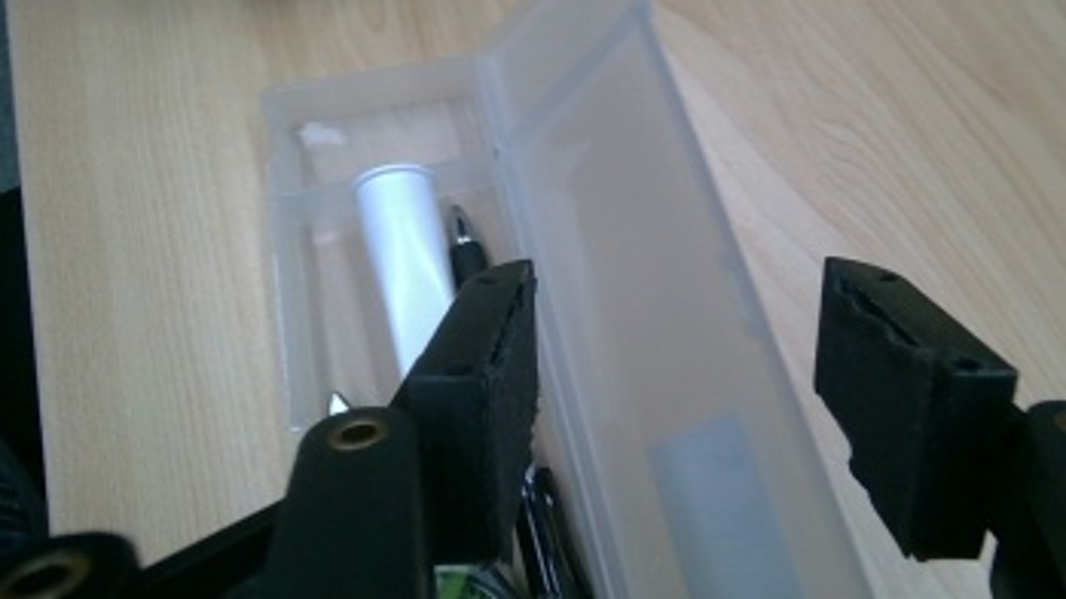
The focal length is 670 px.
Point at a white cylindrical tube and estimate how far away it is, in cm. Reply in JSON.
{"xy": [395, 187], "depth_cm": 20.2}
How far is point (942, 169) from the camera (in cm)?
25.4
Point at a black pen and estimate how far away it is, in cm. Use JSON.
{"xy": [468, 255], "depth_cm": 20.9}
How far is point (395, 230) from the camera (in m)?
0.199
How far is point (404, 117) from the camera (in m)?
0.241
